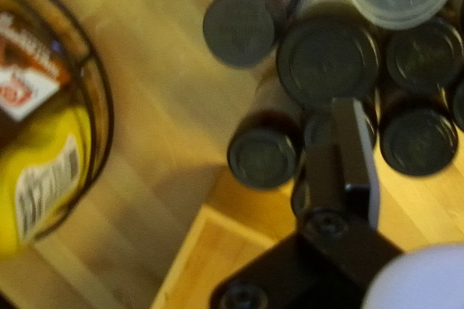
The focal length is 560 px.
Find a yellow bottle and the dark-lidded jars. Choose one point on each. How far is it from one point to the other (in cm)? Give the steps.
Yellow bottle: at (2, 200), depth ≈ 33.6 cm
Dark-lidded jars: at (328, 61), depth ≈ 28.6 cm
Offset across the image ≈ 21.0 cm
Depth offset = 33.6 − 28.6 = 5.0 cm
Straight-line distance = √(offset across the image² + depth offset²) = √(21.0² + 5.0²) = 21.6 cm
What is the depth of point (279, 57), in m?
0.291
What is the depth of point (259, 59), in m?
0.306
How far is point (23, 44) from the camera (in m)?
0.382
